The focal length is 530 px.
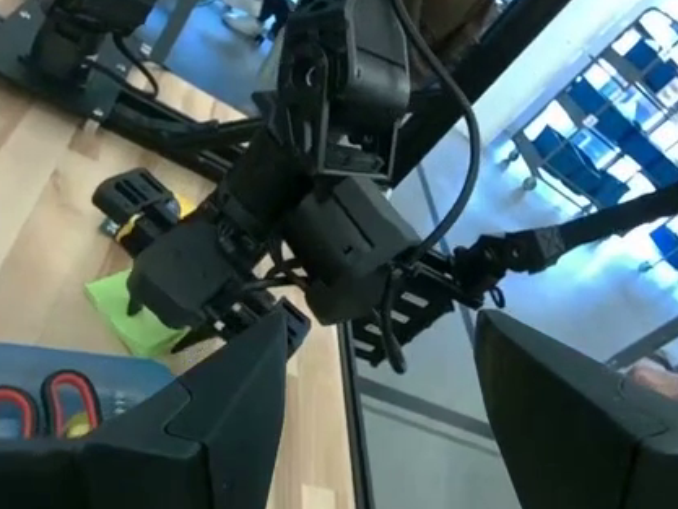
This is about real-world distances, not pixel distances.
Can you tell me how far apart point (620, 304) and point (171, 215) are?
13.690 feet

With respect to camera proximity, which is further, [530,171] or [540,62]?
[530,171]

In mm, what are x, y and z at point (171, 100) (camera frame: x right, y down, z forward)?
(-216, -199, 671)

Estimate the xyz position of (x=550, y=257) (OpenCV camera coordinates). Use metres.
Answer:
(0.289, 0.004, 0.724)

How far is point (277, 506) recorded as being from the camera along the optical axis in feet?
1.339

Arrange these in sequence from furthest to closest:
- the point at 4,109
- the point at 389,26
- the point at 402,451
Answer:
the point at 402,451
the point at 4,109
the point at 389,26

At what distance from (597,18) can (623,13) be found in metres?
0.218

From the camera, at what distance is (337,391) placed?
0.531m

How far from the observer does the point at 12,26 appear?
1.718 ft

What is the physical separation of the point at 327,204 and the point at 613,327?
378.1 centimetres

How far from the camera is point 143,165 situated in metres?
0.567

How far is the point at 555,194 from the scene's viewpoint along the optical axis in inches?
192.75

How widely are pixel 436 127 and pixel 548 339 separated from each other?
0.534m

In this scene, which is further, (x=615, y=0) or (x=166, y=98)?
(x=615, y=0)

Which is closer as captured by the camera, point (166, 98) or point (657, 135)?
point (166, 98)

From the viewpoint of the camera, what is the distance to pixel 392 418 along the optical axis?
6.373 ft

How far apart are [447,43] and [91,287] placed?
1.548 metres

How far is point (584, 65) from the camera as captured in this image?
172.14 inches

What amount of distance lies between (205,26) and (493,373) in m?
2.985

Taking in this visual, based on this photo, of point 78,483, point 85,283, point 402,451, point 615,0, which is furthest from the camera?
point 615,0

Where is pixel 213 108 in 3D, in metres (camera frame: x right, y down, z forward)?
(-0.176, -0.205, 0.732)

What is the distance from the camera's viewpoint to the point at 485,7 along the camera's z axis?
1.637 metres

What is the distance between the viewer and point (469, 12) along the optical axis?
1.637 meters
